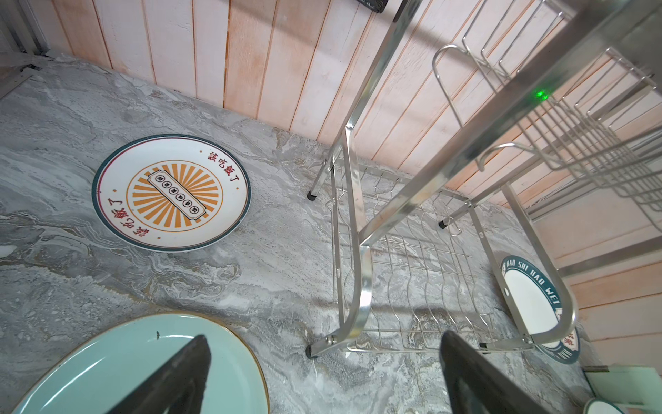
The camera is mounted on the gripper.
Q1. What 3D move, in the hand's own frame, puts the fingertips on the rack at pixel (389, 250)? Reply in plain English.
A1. In the end effector's own frame, reaching the rack at pixel (389, 250) takes a move of 124 mm to the right, 160 mm down and 288 mm forward.

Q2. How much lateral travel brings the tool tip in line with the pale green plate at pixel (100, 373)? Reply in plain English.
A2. I'd say 206 mm to the left.

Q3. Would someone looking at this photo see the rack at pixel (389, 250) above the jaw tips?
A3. Yes.

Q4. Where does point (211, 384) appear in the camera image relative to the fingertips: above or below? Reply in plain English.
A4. Point (211, 384) appears below the fingertips in the camera image.

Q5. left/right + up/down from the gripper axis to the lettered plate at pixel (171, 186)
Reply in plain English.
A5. Shift 207 mm to the left and 24 mm down.

